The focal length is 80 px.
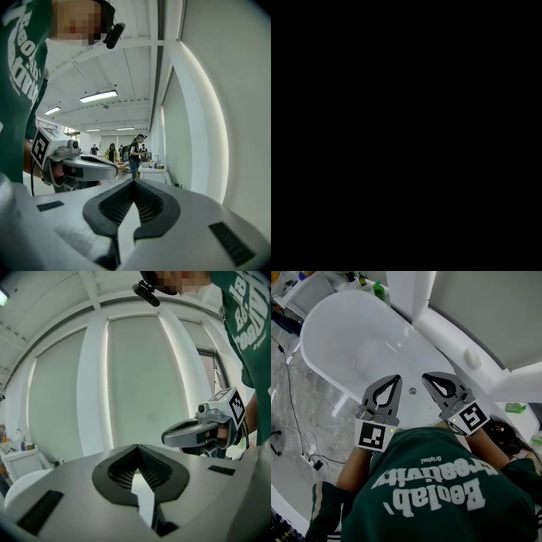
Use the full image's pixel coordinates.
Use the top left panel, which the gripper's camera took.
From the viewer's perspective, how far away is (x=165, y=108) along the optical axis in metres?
1.862

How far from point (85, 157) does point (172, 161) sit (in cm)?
160.0

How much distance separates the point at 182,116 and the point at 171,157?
0.895 metres

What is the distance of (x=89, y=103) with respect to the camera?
103.74 inches

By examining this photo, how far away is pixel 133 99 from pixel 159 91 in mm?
989

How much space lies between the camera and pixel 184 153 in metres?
1.008

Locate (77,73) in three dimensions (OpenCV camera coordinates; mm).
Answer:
(-1349, -1446, 1329)

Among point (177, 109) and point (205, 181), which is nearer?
point (205, 181)

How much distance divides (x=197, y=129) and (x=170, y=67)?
1.274 m

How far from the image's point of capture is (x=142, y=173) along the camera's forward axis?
52.77 inches

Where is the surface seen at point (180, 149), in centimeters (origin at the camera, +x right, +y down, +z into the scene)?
(69.7, 20.9, 114.2)

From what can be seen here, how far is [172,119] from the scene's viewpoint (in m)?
1.453

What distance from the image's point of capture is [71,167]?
0.109 meters

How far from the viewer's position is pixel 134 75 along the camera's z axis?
5.228 ft

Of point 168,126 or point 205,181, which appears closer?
point 205,181

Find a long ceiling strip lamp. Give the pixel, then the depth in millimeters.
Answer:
(98, 96), 1902 millimeters

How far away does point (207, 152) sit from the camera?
0.384 meters

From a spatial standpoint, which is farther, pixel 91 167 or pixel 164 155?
pixel 164 155
